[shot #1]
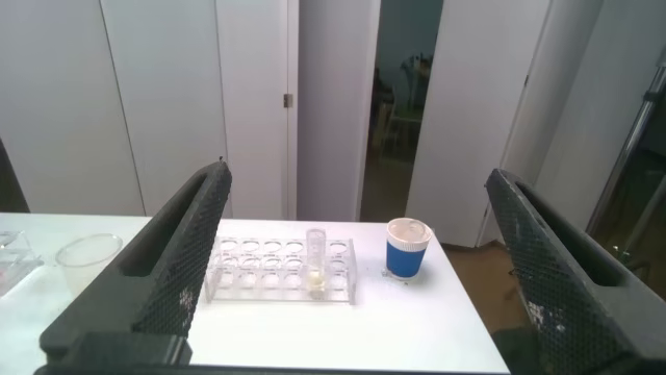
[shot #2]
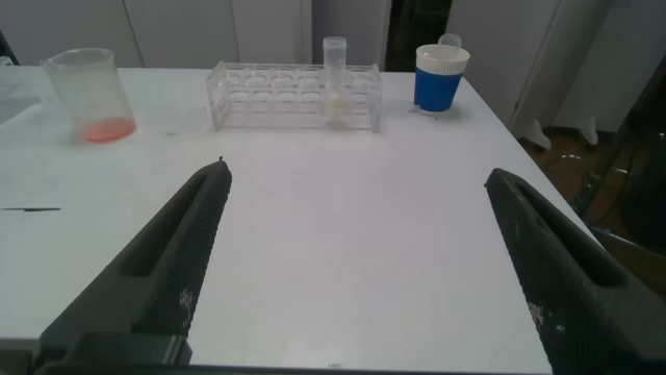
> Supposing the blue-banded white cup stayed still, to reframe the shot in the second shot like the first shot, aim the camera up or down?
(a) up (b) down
a
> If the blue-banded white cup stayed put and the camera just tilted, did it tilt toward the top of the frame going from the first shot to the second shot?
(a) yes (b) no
b
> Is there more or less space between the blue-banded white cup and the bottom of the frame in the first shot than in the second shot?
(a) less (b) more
a
